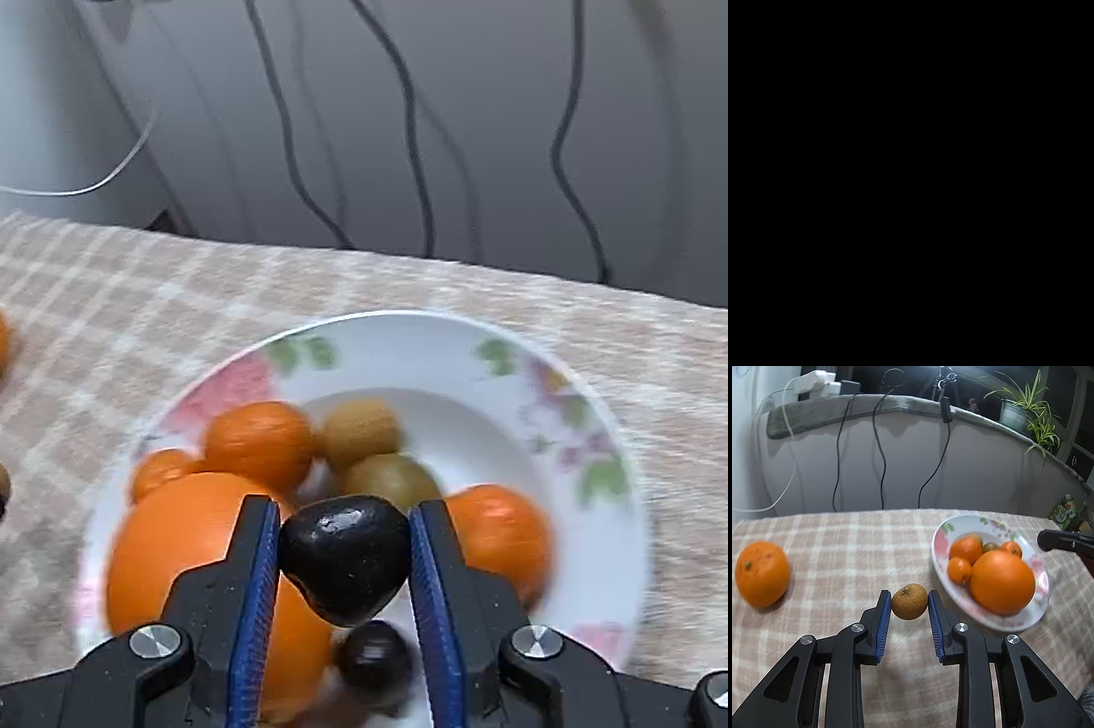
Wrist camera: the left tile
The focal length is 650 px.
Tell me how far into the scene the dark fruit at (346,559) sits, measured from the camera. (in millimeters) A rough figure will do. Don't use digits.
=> One hundred thirteen millimetres.
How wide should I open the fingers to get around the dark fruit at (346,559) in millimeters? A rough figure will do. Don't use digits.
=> Twenty-four millimetres.
